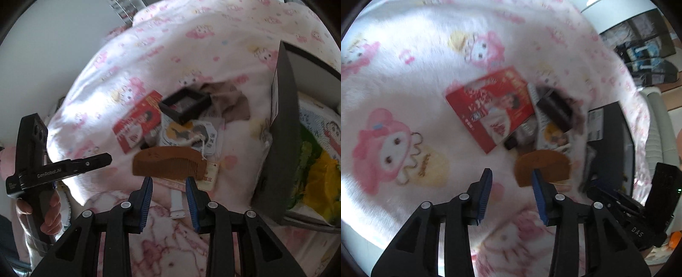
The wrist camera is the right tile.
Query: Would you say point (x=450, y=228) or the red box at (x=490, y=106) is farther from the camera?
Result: the red box at (x=490, y=106)
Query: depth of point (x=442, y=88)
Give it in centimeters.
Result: 13.3cm
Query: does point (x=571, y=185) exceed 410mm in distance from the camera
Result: no
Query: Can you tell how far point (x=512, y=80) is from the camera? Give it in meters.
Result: 0.192m
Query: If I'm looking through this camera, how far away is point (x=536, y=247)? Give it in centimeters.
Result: 8.4cm
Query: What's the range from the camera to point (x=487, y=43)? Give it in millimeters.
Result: 165mm
